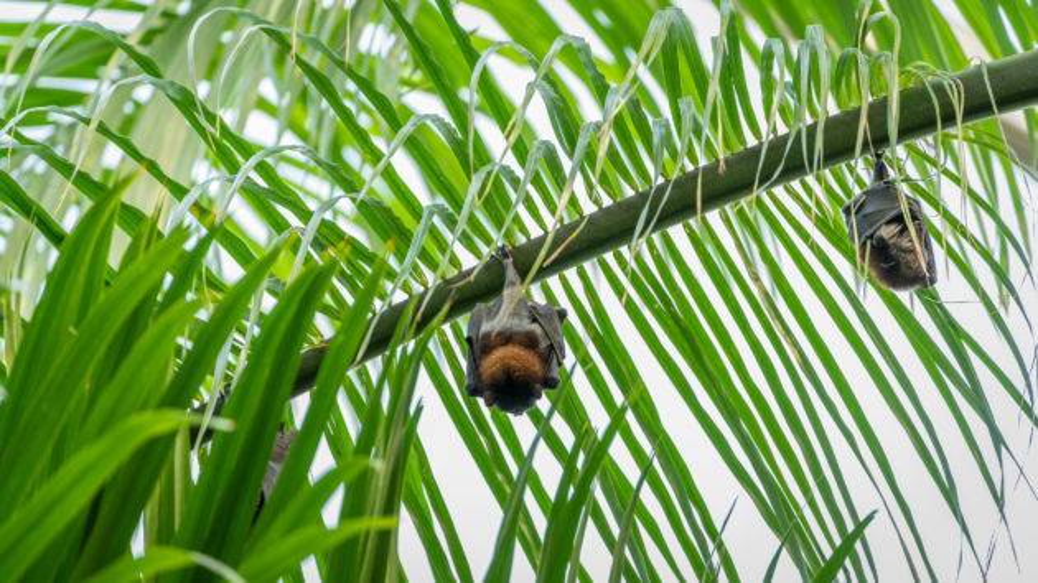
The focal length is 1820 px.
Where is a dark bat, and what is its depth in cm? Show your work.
Position in the image: (513, 346)
Edge pixels: (506, 247), (508, 412)
Apparent span = sqrt((508 - 506)**2 + (412 - 247)**2) = 165 px
True span ~ 26.0 cm
Depth = focal length * true span / apparent span = 1820 * 26.0 / 165 = 286.8 cm
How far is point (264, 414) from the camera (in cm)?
190.0
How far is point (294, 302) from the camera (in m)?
1.948
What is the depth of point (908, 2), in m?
3.323
